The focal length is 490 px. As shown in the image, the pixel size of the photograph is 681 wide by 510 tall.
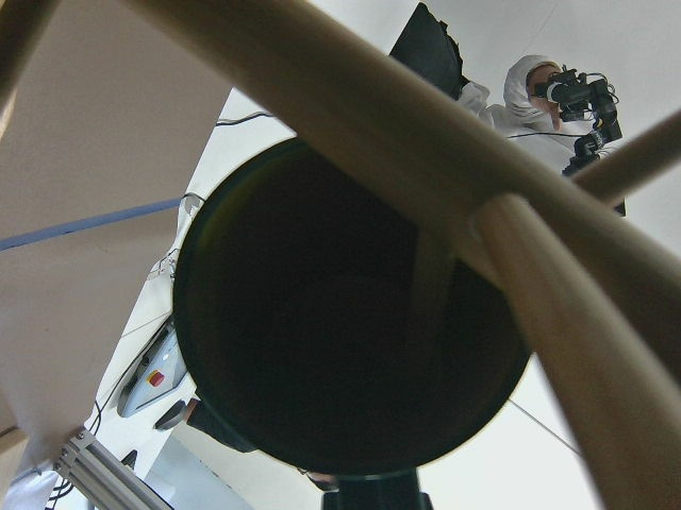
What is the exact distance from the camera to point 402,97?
101 millimetres

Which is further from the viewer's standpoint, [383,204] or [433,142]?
[383,204]

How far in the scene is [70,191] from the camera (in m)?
0.352

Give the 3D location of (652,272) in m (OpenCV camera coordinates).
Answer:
(0.056, 0.003, 0.089)

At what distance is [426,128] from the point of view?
10.0 cm

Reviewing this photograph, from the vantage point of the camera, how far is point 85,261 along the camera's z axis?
420mm

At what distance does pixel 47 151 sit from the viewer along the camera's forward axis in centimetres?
31.2

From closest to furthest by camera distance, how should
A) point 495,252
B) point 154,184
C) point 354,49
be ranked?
point 495,252 < point 354,49 < point 154,184

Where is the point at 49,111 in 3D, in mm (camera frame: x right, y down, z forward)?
(-174, -88, 294)

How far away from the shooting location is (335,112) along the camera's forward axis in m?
0.105

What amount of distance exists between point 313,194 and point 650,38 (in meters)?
2.299

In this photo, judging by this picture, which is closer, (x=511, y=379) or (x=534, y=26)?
(x=511, y=379)

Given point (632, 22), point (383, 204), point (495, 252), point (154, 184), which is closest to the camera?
point (495, 252)

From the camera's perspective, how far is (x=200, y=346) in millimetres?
123

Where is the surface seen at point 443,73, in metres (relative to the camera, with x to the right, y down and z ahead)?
(0.252, -0.455, 1.221)

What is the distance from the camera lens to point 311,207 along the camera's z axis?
0.149 meters

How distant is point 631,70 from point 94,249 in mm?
2196

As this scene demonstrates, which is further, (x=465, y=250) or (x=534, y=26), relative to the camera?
(x=534, y=26)

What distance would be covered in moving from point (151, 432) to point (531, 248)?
154.8 cm

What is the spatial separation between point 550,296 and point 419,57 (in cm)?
118.4

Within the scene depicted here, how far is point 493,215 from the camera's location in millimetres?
90

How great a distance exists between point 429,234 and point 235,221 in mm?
53

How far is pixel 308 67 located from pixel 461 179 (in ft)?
0.131
